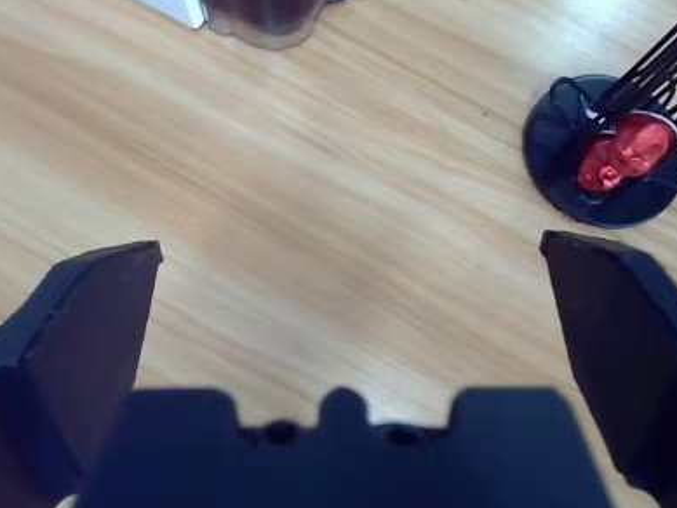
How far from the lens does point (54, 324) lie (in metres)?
0.079

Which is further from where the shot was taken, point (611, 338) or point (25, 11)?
point (25, 11)

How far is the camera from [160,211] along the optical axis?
0.329 m

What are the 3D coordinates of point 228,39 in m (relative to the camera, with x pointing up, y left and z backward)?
(0.148, 0.075, -0.360)

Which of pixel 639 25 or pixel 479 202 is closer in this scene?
pixel 479 202

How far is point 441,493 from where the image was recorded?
0.154ft

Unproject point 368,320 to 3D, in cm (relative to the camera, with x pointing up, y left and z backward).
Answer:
(-4.2, -1.9, -32.3)

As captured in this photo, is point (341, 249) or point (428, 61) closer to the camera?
point (341, 249)

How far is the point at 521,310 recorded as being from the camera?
33.1 centimetres

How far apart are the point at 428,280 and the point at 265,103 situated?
161 mm

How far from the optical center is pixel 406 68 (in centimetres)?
36.4

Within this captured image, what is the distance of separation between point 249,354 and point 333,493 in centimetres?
27.4

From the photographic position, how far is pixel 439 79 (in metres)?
0.364

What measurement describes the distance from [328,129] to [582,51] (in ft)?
0.641

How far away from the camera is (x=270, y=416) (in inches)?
12.06

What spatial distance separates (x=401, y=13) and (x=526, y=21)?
9.2 cm

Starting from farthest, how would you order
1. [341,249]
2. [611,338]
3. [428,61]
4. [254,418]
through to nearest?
1. [428,61]
2. [341,249]
3. [254,418]
4. [611,338]

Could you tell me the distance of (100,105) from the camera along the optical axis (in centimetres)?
34.2

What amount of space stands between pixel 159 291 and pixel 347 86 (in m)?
0.185

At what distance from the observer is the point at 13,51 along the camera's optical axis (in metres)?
0.346

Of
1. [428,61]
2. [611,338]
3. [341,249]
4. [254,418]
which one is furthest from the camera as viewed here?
[428,61]

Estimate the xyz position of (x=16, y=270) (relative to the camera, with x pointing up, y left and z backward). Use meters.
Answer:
(-0.010, 0.196, -0.315)

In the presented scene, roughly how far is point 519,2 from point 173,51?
9.85 inches
